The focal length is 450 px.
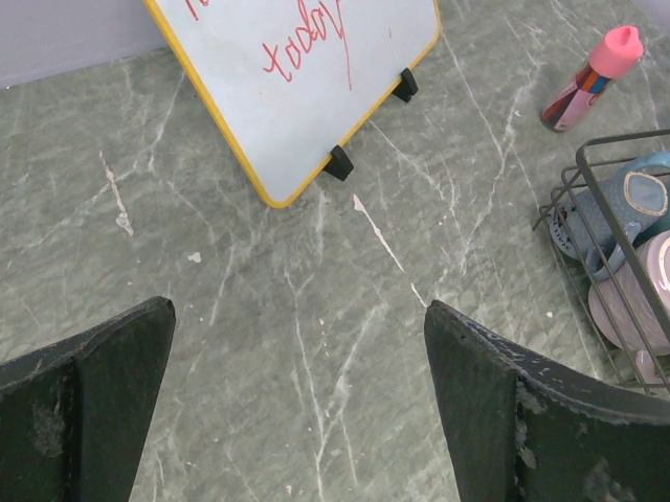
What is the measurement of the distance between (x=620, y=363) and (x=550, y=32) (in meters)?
0.478

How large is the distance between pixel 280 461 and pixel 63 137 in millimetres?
389

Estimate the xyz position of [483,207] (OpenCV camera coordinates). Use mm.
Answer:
(166, -49, 515)

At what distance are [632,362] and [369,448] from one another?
9.71 inches

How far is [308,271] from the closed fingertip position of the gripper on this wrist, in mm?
297

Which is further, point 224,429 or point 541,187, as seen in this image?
point 541,187

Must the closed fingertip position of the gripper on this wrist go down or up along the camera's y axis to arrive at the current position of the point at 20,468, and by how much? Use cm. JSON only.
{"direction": "down", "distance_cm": 1.7}

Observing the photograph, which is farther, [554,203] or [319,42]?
[554,203]

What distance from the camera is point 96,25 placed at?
473 millimetres

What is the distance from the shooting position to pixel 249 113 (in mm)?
387

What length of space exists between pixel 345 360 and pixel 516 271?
21.2 centimetres

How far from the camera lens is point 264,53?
15.12 inches

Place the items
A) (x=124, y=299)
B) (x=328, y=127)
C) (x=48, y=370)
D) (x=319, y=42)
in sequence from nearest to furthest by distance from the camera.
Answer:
(x=48, y=370)
(x=124, y=299)
(x=319, y=42)
(x=328, y=127)

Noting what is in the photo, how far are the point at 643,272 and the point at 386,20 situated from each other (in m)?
0.354

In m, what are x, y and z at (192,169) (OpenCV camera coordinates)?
(-0.151, -0.085, 0.469)

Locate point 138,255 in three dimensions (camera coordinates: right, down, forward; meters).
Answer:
(-0.187, 0.004, 0.420)

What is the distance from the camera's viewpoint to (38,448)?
7.5 centimetres

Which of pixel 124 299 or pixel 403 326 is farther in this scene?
pixel 403 326

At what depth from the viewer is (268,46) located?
38.5cm

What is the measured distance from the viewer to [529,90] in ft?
1.998

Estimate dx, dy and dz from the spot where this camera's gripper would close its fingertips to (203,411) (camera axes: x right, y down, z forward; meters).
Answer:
(-0.099, 0.117, 0.227)

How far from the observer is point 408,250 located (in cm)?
47.6

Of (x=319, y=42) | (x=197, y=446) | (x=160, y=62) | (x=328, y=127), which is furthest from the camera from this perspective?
(x=160, y=62)

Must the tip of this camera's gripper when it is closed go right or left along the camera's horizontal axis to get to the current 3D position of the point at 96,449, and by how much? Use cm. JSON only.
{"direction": "left", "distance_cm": 3.9}

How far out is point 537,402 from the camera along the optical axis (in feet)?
0.245

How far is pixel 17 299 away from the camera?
15.13 inches

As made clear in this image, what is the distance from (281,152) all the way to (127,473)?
0.344 m
